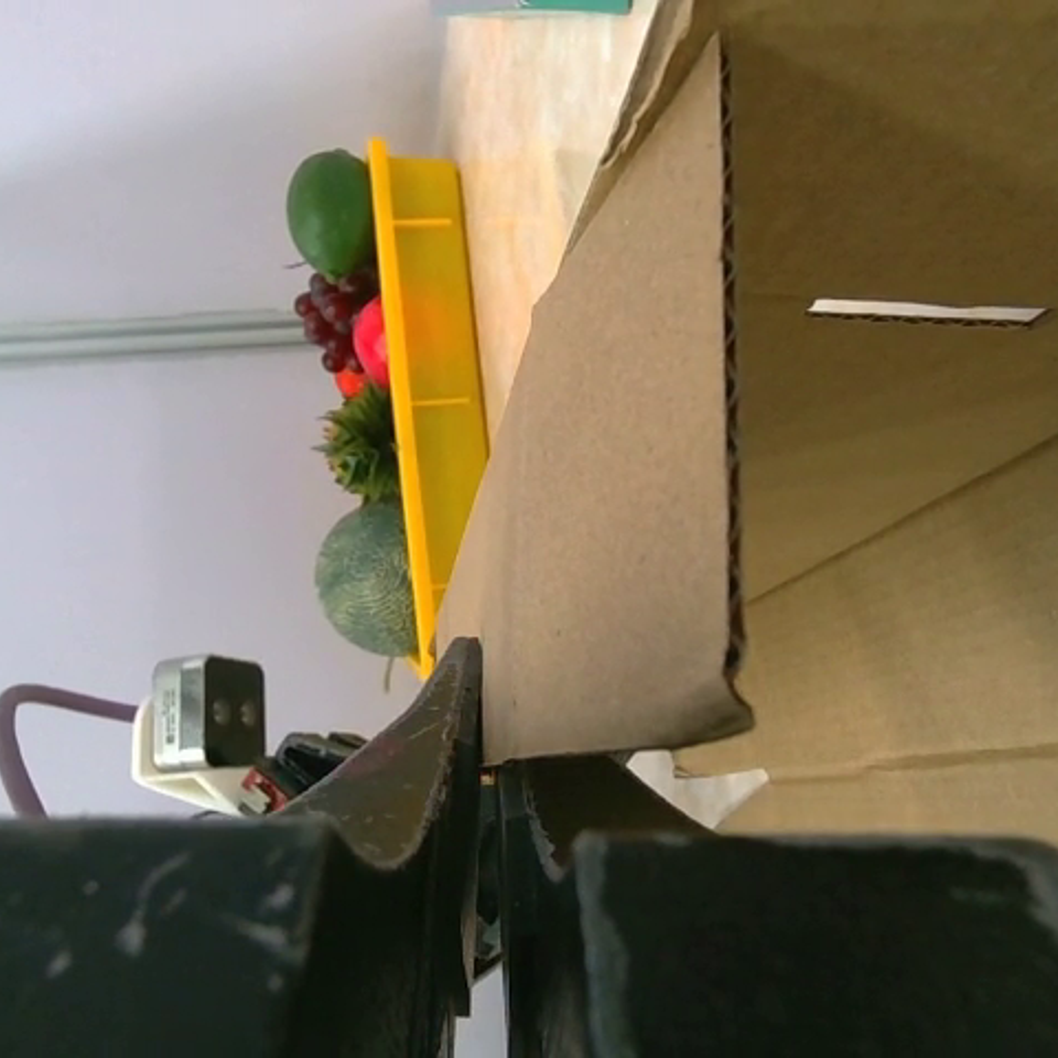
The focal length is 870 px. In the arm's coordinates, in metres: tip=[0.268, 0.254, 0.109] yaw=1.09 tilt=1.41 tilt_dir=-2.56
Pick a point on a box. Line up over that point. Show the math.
Box: at (893, 549)
Going straight down, the gripper lands at: (974, 609)
Gap right in the image ≈ -0.028 m
Gap up in the image ≈ 0.001 m
Image right, in the arm's axes = (cos(yaw), sin(yaw)) = (cos(1.09), sin(1.09)) = (0.462, 0.887)
Image up, in the arm's axes = (-sin(yaw), cos(yaw)) = (-0.887, 0.462)
Move = gap right × image right + gap up × image up = -0.028 × (0.462, 0.887) + 0.001 × (-0.887, 0.462) = (-0.014, -0.024) m
Goal = tip + move = (0.268, 0.254) + (-0.014, -0.024) = (0.254, 0.230) m
Distance to move = √((-0.014)² + (-0.024)²) = 0.028 m
Lined up to begin with (within 0.02 m)? 0.028 ≥ 0.02, so no
